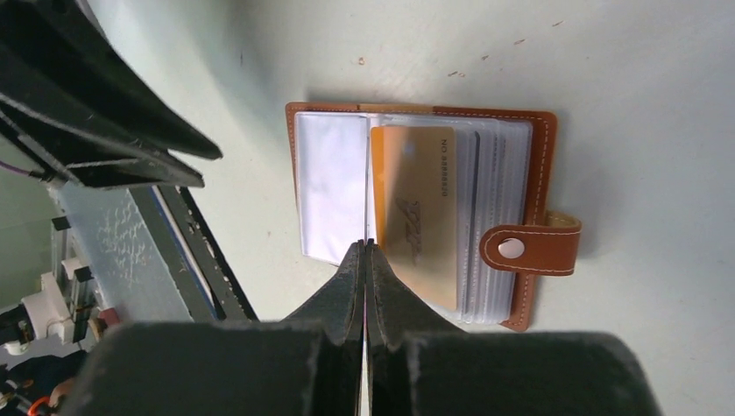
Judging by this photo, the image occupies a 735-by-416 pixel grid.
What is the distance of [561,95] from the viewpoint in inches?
5.83

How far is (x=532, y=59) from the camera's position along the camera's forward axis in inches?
5.98

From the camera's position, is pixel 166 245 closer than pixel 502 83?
No

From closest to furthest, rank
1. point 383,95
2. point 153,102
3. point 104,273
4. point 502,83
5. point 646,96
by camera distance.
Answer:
1. point 646,96
2. point 502,83
3. point 383,95
4. point 153,102
5. point 104,273

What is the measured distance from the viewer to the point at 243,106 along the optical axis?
0.288m

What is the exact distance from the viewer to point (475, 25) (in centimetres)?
16.3

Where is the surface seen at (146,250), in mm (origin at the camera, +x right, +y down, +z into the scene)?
(-293, 56, 500)

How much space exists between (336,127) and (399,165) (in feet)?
0.167

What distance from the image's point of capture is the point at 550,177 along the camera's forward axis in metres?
0.157

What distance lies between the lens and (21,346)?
2.951 feet

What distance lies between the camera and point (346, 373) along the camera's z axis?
0.047 meters

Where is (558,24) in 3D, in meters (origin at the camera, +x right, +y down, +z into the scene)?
(0.073, -0.070, 0.143)

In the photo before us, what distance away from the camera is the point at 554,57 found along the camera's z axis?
14.7 centimetres

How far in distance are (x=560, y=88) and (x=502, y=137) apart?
0.030m

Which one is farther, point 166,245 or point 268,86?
point 166,245

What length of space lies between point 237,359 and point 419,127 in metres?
0.144

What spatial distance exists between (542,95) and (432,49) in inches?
2.23

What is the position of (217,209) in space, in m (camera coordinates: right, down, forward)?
(-0.141, 0.002, 0.355)

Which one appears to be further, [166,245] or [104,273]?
[104,273]

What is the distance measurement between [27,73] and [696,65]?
0.286 meters

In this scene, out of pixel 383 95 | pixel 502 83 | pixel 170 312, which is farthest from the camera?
pixel 170 312

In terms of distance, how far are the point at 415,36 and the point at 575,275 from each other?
132mm

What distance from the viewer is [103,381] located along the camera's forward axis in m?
0.030
